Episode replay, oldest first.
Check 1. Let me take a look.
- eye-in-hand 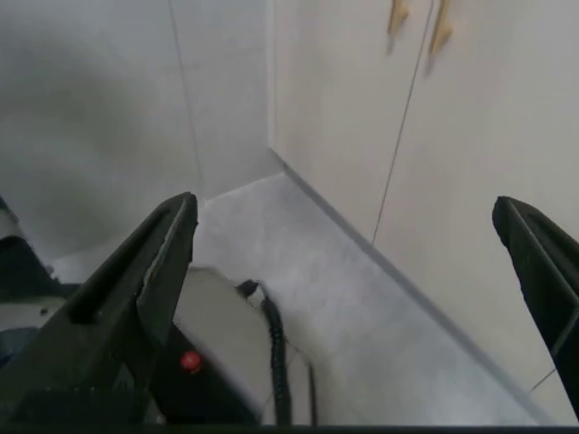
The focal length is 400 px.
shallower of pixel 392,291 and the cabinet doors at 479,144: The cabinet doors at 479,144
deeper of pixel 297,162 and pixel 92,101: Pixel 297,162
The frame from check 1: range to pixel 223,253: 99.5 centimetres
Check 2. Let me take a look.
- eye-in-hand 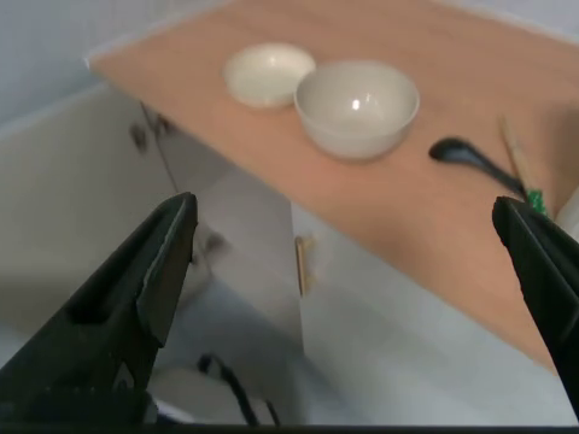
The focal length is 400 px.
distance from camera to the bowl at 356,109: 51.5 centimetres
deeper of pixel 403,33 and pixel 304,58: Pixel 403,33
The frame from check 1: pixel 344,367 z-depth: 78.7 centimetres
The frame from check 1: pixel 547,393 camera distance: 59.4 centimetres
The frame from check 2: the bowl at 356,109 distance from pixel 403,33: 29.9 centimetres
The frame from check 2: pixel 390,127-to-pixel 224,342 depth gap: 68.0 centimetres
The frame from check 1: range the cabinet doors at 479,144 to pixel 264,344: 41.8 centimetres
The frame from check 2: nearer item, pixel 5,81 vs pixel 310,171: Pixel 310,171
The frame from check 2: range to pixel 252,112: 55.5 centimetres
